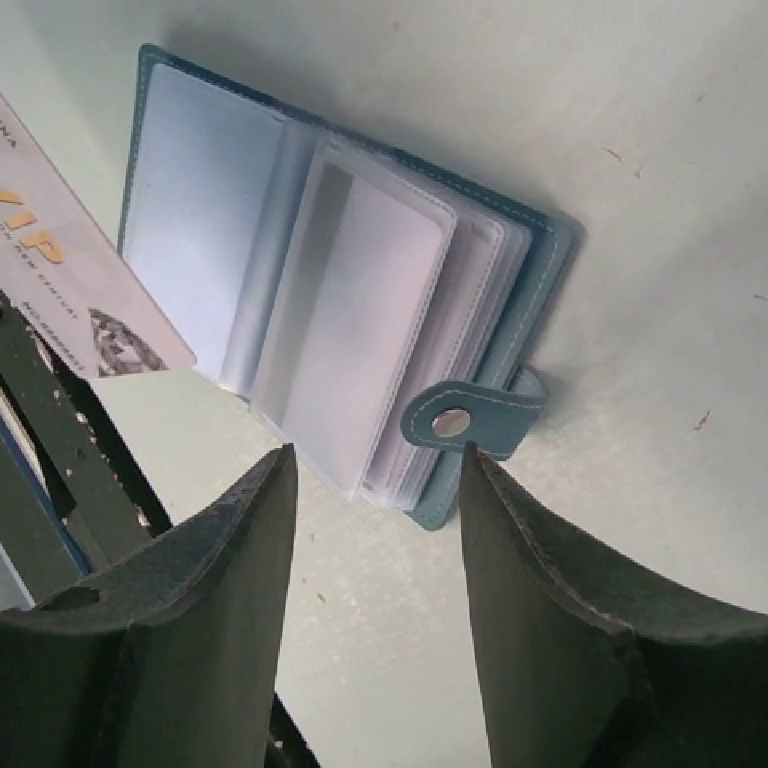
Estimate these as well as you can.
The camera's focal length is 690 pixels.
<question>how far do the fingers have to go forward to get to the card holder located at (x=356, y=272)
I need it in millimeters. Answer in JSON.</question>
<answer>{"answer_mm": 65}</answer>
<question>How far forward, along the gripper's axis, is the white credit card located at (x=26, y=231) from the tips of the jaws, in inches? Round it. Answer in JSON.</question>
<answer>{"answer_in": 2}</answer>
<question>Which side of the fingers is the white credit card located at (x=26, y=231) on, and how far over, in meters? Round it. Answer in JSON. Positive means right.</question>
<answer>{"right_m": -0.08}</answer>
